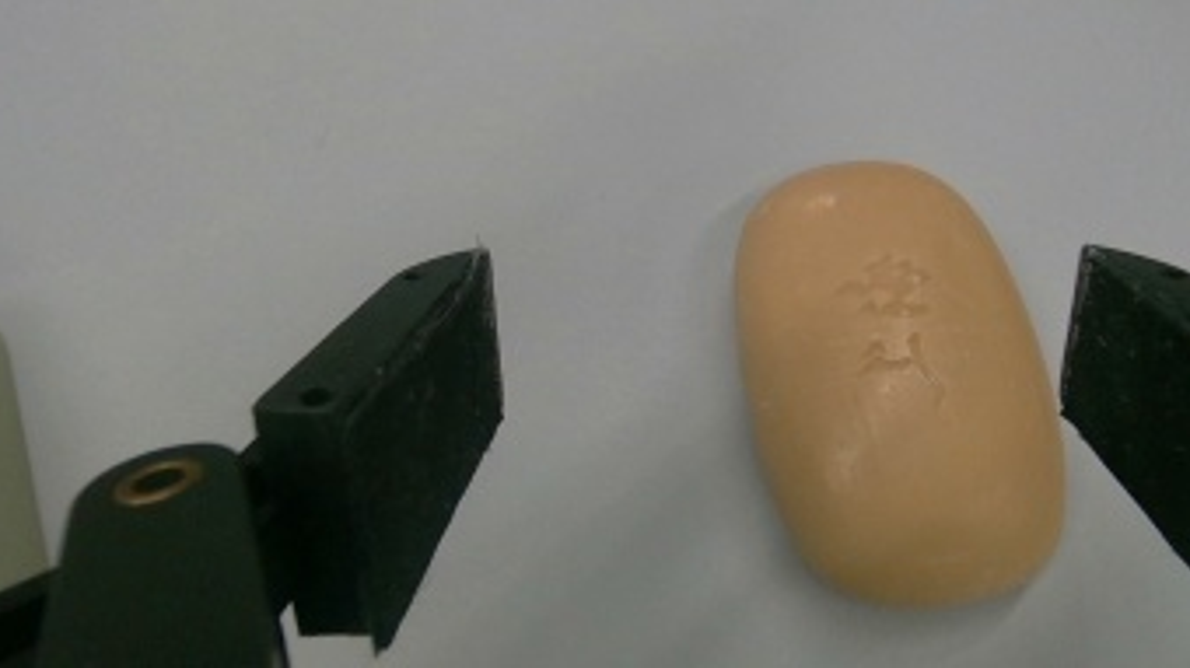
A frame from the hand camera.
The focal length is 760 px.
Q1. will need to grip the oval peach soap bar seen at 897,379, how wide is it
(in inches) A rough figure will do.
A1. Something like 2 inches.

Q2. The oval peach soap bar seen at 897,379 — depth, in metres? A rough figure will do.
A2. Around 0.14 metres.

